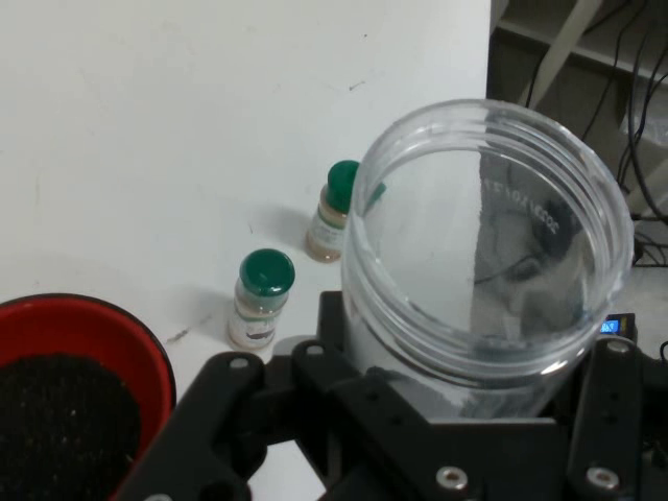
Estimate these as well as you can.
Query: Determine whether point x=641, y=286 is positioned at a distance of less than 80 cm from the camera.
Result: Nope
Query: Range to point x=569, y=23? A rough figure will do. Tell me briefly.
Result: Maybe 122 cm.
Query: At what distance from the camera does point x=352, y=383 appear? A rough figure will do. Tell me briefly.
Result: Estimated at 12 cm.
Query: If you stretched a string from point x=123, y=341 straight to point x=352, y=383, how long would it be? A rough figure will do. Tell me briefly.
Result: 35 cm or so.
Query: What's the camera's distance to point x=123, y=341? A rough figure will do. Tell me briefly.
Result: Around 43 cm.
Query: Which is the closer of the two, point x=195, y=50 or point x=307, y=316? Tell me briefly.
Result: Point x=307, y=316, it seems.
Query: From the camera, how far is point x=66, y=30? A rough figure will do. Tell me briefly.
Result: 61 cm from the camera.
